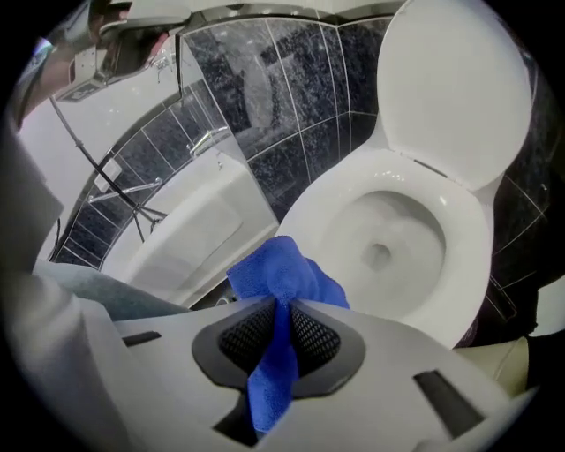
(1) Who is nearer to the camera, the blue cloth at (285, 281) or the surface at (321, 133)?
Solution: The blue cloth at (285, 281) is nearer the lens.
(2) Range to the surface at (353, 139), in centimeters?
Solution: Its depth is about 58.7 cm.
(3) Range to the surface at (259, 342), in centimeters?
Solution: Roughly 8.3 cm from the viewpoint.
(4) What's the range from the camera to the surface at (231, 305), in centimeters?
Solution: Approximately 8.5 cm.
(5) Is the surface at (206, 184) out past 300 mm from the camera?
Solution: yes
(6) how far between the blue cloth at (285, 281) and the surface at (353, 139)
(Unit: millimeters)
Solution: I get 803 mm.
